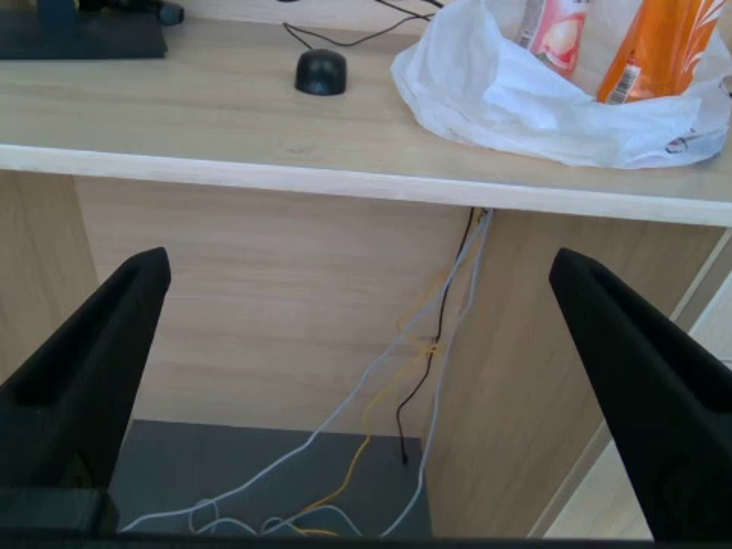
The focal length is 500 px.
> Which one is closer up, pixel 285,366 or pixel 301,139?
Pixel 301,139
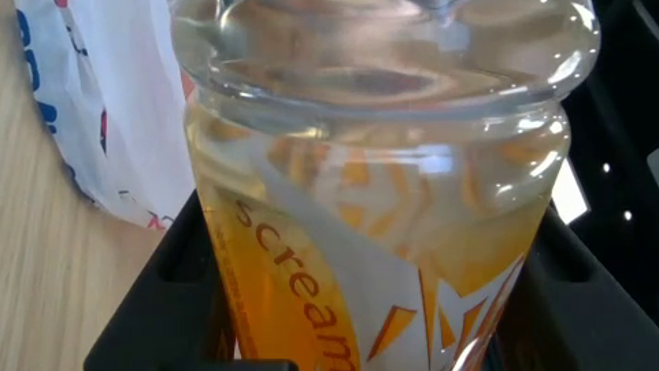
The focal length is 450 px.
> Which one is closer up, pixel 145,326 or pixel 91,238?
Pixel 145,326
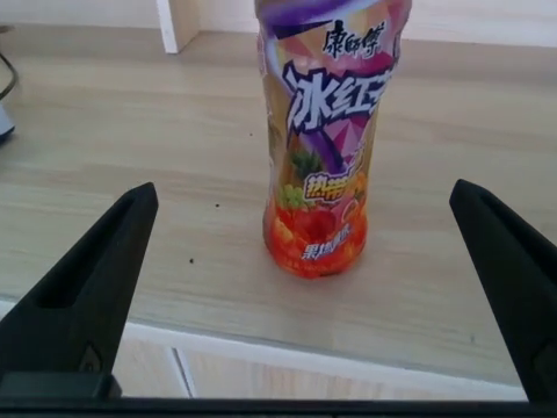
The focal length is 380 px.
> Which one is closer up, pixel 514,236 or pixel 36,321?
Pixel 36,321
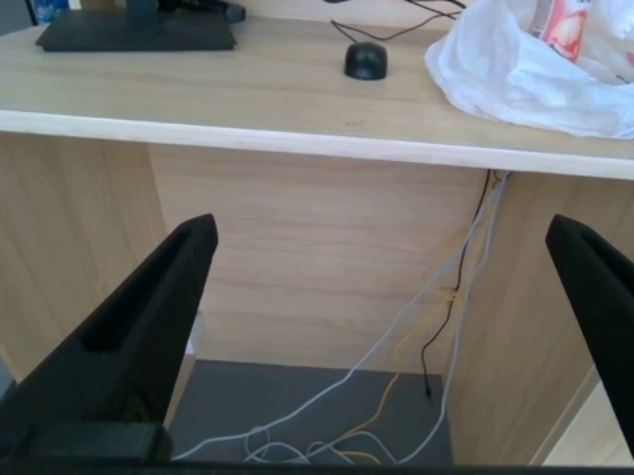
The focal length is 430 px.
> Which one is closer up, pixel 326,347 or pixel 484,401?
Pixel 484,401
